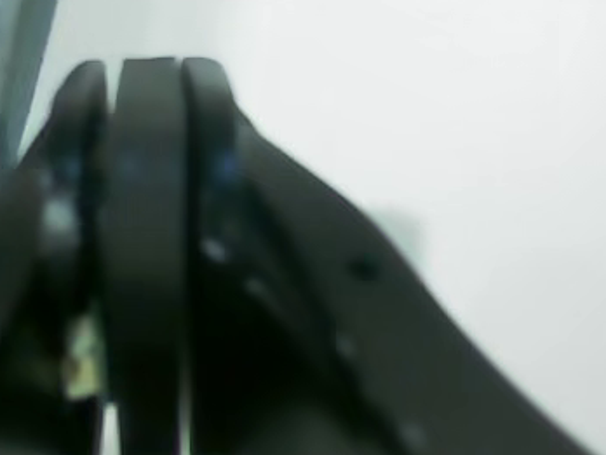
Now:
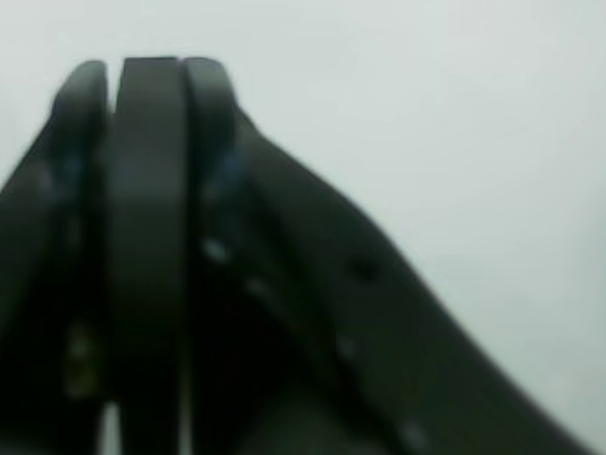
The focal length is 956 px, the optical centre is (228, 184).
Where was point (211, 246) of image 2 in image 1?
on the gripper
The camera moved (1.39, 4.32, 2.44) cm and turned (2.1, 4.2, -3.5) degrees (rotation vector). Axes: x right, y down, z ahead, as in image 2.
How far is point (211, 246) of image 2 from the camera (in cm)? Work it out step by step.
Match in image 1: it moves with the camera, so can't triangulate
Estimated depth ≈ 8.8 cm
